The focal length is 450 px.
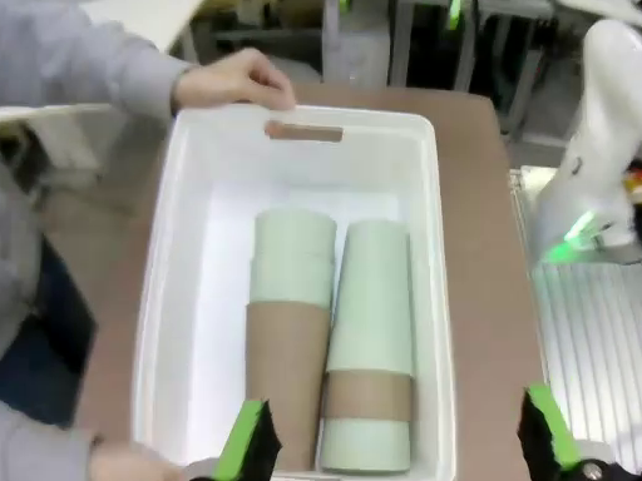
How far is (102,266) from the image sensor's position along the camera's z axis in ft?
5.75

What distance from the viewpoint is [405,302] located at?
1.399 ft

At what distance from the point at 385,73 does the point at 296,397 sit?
201.4 cm

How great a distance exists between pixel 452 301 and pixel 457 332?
4.5 centimetres

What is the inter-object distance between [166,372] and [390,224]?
263 millimetres

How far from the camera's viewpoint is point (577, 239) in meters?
0.78

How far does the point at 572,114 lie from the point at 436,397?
2.43 m

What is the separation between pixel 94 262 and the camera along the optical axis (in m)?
1.76

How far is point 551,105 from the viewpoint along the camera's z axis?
2246 millimetres

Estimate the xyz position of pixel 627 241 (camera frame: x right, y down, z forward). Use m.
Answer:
(0.635, -0.007, 0.795)

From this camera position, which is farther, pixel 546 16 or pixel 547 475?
pixel 546 16

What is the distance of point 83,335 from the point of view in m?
0.85

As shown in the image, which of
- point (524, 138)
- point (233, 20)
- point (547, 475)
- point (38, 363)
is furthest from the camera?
point (233, 20)

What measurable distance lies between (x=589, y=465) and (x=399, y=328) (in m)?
0.33

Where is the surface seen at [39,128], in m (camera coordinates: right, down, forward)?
(-1.355, -0.553, 1.851)

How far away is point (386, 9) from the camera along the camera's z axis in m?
2.26

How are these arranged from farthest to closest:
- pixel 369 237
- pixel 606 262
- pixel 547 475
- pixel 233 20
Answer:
pixel 233 20 > pixel 606 262 > pixel 369 237 > pixel 547 475

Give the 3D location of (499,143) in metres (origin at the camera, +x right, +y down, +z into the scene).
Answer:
(0.320, -0.180, 0.767)

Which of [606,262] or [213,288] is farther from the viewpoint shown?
[606,262]

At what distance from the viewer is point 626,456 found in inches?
21.80

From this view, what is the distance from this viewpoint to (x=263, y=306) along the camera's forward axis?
41.5 cm

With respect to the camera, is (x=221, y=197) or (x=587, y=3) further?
(x=587, y=3)

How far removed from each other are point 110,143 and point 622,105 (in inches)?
85.86
